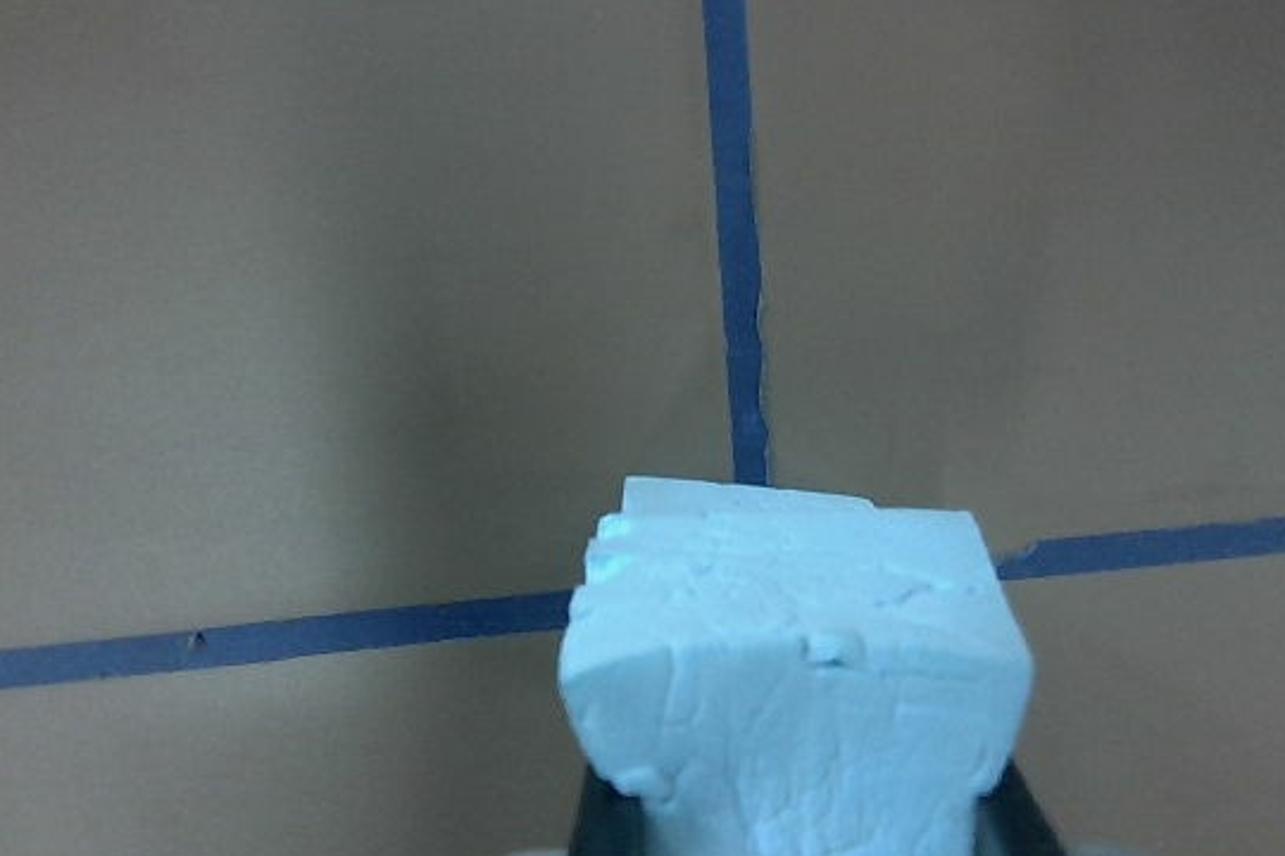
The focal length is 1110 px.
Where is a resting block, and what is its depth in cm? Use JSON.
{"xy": [793, 669], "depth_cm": 14.0}
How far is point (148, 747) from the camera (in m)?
0.280
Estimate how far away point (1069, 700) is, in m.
0.295
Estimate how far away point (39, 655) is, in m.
0.273
